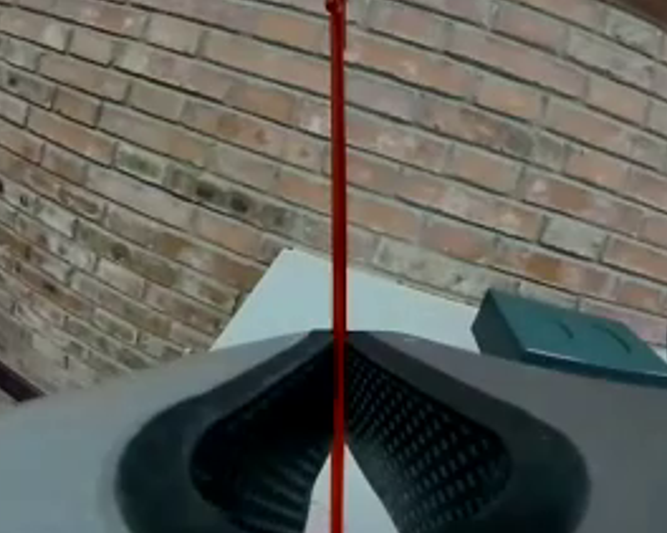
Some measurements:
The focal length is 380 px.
Prompt: Say which is nearer to the lens: the surface at (314, 324) or the surface at (294, 79).
Response: The surface at (314, 324), it seems.

Prompt: Tell me how far into the scene the surface at (531, 34) sits, measured from the camera.
Response: Close to 17.9 inches.

Prompt: If you measured straight from the surface at (509, 208) to the surface at (531, 34) with a ruler, what would you get?
Response: Around 10.6 inches, point to point.

Prompt: What is the depth value of the surface at (418, 208)?
Response: 22.5 inches.

Prompt: Find the depth of the surface at (440, 44).
Response: Roughly 18.8 inches.

